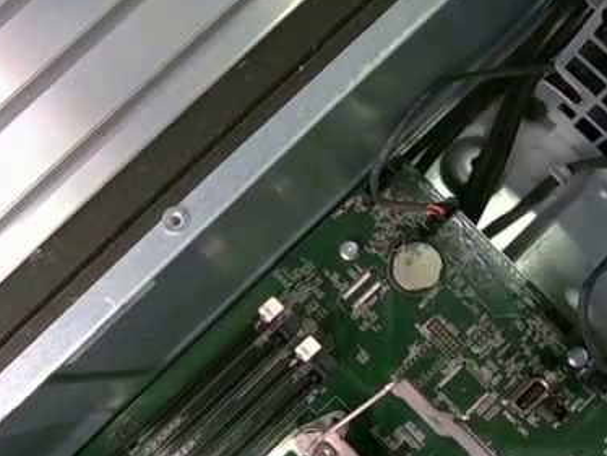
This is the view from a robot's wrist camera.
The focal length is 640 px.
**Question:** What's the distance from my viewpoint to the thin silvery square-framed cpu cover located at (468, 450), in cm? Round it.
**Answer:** 20 cm

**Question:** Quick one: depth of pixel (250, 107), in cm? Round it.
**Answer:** 12 cm

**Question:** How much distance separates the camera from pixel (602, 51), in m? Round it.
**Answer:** 0.23 m

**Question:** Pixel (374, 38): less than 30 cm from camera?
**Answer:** Yes

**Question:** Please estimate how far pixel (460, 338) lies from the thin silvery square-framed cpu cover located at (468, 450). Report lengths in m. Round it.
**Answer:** 0.07 m

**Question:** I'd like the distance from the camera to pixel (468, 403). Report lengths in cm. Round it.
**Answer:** 25 cm

